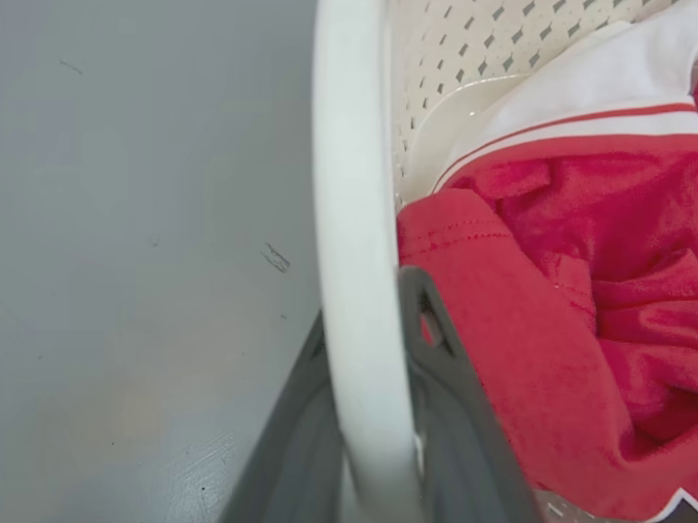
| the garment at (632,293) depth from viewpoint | 17 cm |
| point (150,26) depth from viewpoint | 35 cm |
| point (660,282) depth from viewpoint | 17 cm |
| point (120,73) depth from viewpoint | 35 cm |
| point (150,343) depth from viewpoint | 31 cm |
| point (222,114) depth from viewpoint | 36 cm |
